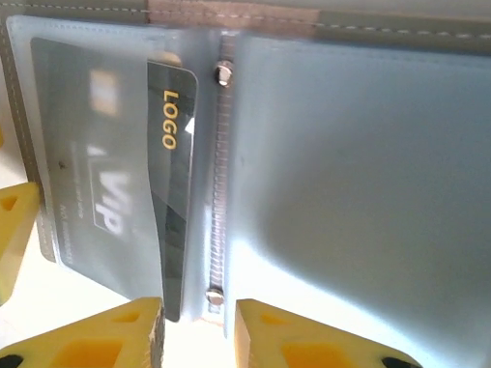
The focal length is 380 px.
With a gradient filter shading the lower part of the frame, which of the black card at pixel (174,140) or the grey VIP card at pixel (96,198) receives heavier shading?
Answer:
the grey VIP card
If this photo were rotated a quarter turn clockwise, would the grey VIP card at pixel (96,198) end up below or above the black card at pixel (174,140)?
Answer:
above
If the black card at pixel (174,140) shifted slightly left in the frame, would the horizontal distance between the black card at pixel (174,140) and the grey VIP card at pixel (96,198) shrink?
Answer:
yes
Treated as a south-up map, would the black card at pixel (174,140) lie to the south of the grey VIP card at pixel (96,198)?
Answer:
yes
